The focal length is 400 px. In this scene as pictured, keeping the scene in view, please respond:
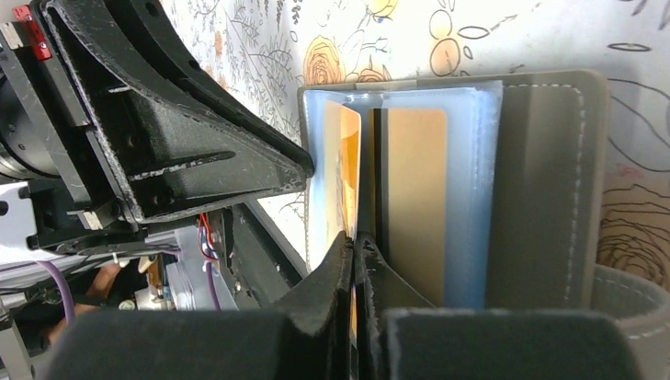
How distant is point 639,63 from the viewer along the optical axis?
7.6 cm

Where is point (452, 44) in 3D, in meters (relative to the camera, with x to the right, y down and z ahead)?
(0.035, -0.044, 0.117)

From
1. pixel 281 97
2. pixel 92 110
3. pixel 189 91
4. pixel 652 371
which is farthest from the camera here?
pixel 281 97

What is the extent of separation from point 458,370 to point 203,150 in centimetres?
17.5

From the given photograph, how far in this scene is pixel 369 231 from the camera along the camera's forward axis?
144 millimetres

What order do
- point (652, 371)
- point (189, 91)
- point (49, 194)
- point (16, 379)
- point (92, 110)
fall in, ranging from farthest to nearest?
point (16, 379)
point (49, 194)
point (189, 91)
point (92, 110)
point (652, 371)

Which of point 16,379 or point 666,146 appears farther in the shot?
point 16,379

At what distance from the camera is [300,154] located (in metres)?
0.19

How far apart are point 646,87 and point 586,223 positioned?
3.0 centimetres

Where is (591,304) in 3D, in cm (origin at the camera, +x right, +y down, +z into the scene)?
(5.9, 2.6, 8.8)

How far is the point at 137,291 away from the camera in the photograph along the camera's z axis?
135.1 centimetres

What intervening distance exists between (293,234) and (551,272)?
0.18m

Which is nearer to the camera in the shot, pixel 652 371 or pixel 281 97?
pixel 652 371

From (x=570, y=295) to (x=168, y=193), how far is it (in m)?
0.18

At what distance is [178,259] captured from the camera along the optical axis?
0.82 meters

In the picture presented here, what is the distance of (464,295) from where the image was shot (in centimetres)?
10.5

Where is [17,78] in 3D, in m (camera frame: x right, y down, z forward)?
(-0.128, -0.045, 0.167)

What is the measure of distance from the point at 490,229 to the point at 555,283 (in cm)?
2.0

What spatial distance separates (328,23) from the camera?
6.92 inches

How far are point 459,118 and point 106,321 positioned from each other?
0.274 ft

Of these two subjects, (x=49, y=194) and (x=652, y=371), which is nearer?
(x=652, y=371)

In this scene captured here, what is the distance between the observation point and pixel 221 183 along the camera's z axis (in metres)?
0.19

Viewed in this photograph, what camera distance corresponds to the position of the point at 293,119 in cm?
22.5
